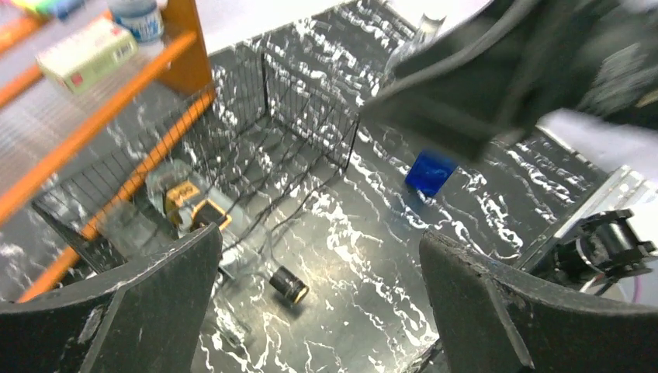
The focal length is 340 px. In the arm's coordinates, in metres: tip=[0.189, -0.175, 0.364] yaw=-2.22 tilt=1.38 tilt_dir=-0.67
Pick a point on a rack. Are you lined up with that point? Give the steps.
Rack: pixel (51, 130)
Going straight down, the gripper lands at: (288, 326)
Error right in the picture ≈ -0.313 m
Error up in the picture ≈ 0.209 m
Picture right, in the arm's axes = (cos(yaw), sin(yaw)) = (cos(-2.22), sin(-2.22)) = (-0.605, -0.797)
Picture up, in the arm's axes = (-sin(yaw), cos(yaw)) = (0.797, -0.605)
Move = error right × picture right + error up × picture up = -0.313 × (-0.605, -0.797) + 0.209 × (0.797, -0.605) = (0.356, 0.123) m
Target = tip + move = (0.189, -0.175) + (0.356, 0.123) = (0.545, -0.052) m
Distance to move = √(0.356² + 0.123²) = 0.377 m
Lined up (within 0.02 m)? 0.377 ≥ 0.02, so no
